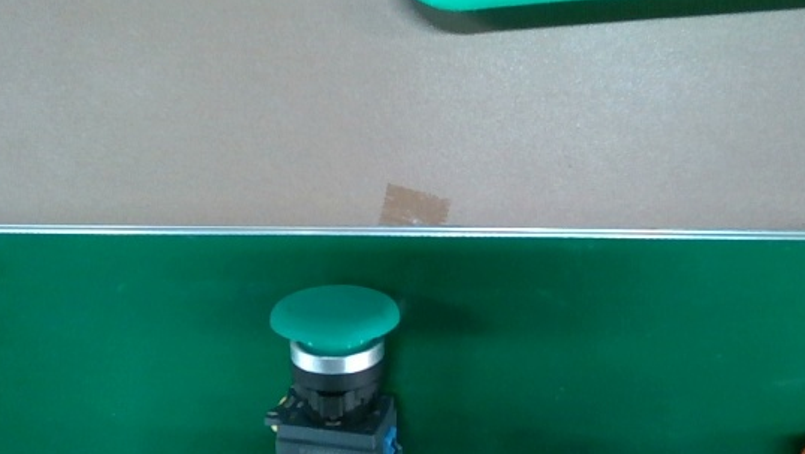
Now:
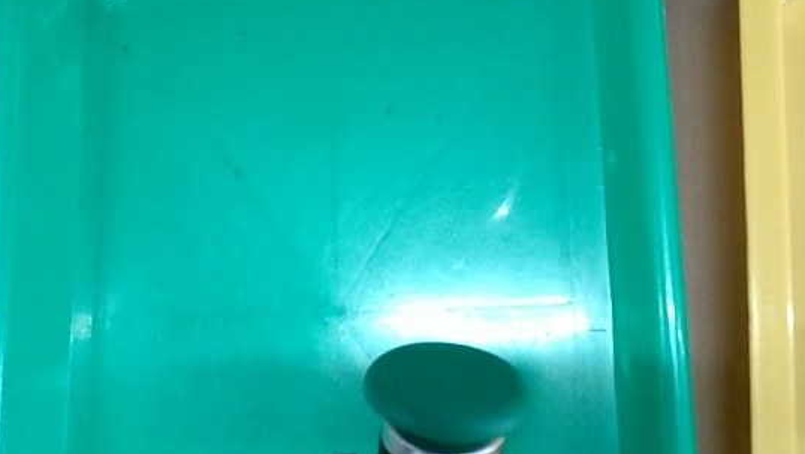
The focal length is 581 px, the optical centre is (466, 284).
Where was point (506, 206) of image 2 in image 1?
out of view
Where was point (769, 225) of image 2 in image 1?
out of view
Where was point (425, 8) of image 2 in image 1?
out of view
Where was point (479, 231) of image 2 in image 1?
out of view
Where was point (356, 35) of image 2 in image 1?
out of view
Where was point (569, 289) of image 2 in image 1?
out of view
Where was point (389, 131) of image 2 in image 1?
out of view
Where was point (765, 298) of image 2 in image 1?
out of view
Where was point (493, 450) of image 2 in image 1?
moved
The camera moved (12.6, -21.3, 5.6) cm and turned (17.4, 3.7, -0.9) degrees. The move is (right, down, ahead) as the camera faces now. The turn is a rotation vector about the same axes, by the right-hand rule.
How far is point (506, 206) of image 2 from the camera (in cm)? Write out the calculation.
Same point in image 1: out of view, so can't triangulate
Depth by eye ≈ 22.7 cm
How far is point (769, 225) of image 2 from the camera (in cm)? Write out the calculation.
Same point in image 1: out of view, so can't triangulate
Depth by eye ≈ 19.4 cm
